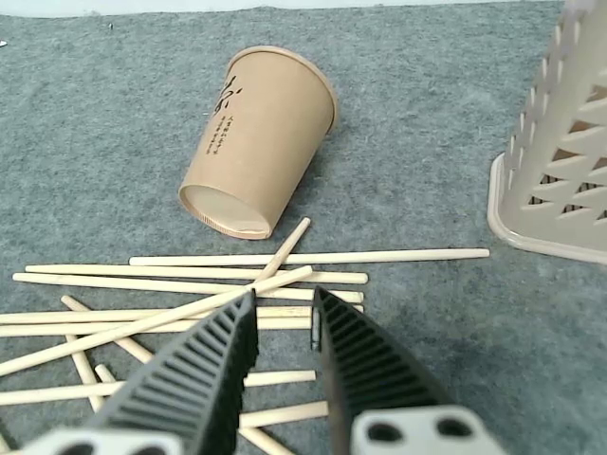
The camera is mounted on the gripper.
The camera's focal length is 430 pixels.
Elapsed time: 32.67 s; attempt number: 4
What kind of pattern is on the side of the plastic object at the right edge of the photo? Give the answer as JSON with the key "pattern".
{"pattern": "rows of slanted open holes, like a lattice"}
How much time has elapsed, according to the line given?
The elapsed time is 32.67 s.
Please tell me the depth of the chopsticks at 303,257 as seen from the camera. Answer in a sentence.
Seen from the camera, the chopsticks at 303,257 lie at a depth of 0.220 m.
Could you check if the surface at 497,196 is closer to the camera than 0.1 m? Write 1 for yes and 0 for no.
0
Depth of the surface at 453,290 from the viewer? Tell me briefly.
The camera depth at the surface at 453,290 is 0.206 m.
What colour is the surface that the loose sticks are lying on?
The surface is grey.
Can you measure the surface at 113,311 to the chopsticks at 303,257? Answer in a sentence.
The direct distance between the surface at 113,311 and the chopsticks at 303,257 works out to 0.099 m.
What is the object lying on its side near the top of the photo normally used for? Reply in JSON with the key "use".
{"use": "holding drinks"}
